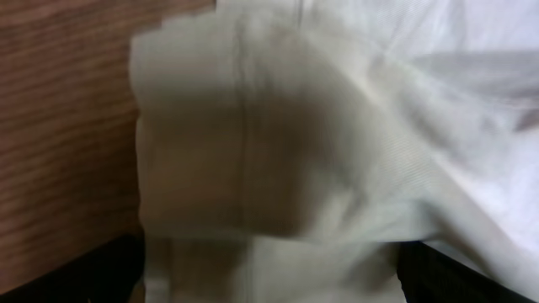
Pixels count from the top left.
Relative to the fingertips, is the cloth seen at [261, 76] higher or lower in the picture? Higher
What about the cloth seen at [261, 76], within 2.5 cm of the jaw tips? No
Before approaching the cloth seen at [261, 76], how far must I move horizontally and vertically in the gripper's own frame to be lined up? 0.2 cm to the left, then 5.4 cm up
